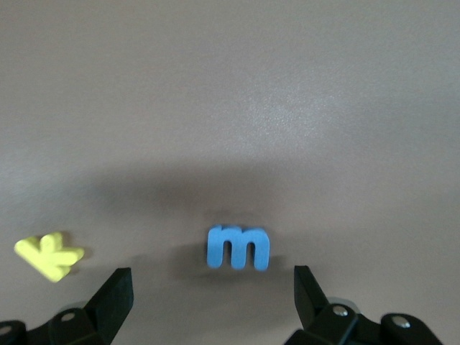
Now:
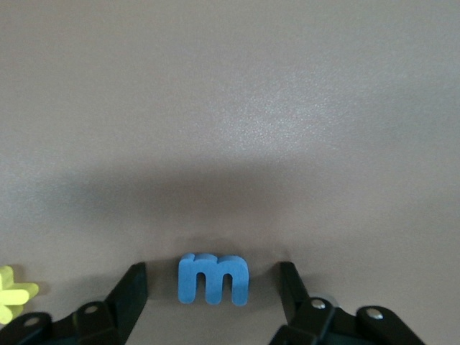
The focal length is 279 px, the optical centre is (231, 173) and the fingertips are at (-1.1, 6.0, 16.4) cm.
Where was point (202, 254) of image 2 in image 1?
[228, 225]
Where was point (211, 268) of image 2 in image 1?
[237, 237]
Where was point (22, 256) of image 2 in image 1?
[70, 224]
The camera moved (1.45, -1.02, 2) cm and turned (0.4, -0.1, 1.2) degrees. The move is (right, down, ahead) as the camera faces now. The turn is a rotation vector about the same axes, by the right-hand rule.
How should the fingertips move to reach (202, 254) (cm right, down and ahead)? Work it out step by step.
Same point in image 1: (228, 225)
Lens distortion: small
Corrected for the turn = (228, 225) rotated by (-0.4, 0.1, -1.2) degrees = (230, 227)
Shift in x = 230 − 202 = 28 px
Pixels from centre = 230 − 231 = -1 px
Depth = (focal length × move right − pixels from centre × move ahead) ÷ shift = (279 × 1.45 − (-1) × 2) ÷ 28 = (404.55 − (-2)) ÷ 28 = 406.55 ÷ 28 = 14.5 cm
Right of the camera = (x − centre x) × depth ÷ focal length = (202 − 231) × 14.5 ÷ 279 = -1.5 cm
Down from the camera = (y − centre y) × depth ÷ focal length = (254 − 173) × 14.5 ÷ 279 = 4.2 cm
From the fingertips = (right, down, depth) − fingertips = (-1.5, 4.2, 14.5) − (-1.1, 6.0, 16.4) = (-0.4, -1.8, -1.9) cm
Between the fingers? no
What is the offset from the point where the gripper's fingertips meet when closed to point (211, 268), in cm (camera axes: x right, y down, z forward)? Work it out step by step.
Same point in image 1: (237, 237)
Lens distortion: small
Corrected for the turn = (237, 237) rotated by (-0.4, 0.1, -1.2) degrees = (239, 239)
Shift in y = 239 − 268 = -29 px
Pixels from centre = 239 − 173 = 66 px
Depth = (focal length × move down − pixels from centre × move ahead) ÷ shift = (279 × (-1.02) − 66 × 2) ÷ (-29) = (-284.58 − 132) ÷ (-29) = -416.58 ÷ (-29) = 14.4 cm
Right of the camera = (x − centre x) × depth ÷ focal length = (211 − 231) × 14.4 ÷ 279 = -1.0 cm
Down from the camera = (y − centre y) × depth ÷ focal length = (268 − 173) × 14.4 ÷ 279 = 4.9 cm
From the fingertips = (right, down, depth) − fingertips = (-1.0, 4.9, 14.4) − (-1.1, 6.0, 16.4) = (0.1, -1.1, -2.0) cm
Between the fingers? maybe
